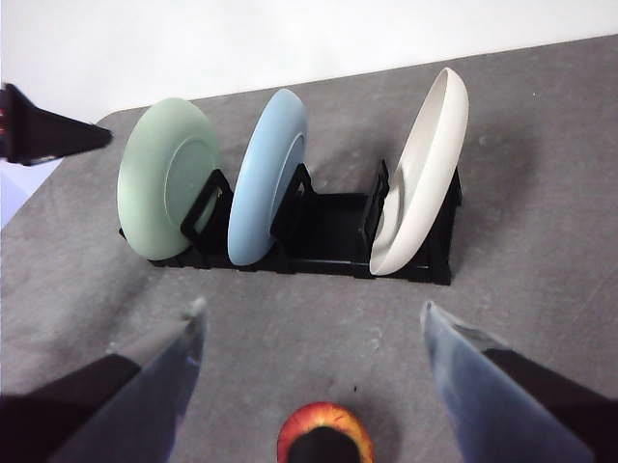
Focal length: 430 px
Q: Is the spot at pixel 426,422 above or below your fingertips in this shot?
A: below
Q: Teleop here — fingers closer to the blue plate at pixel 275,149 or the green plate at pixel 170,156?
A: the blue plate
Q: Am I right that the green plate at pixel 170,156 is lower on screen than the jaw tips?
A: no
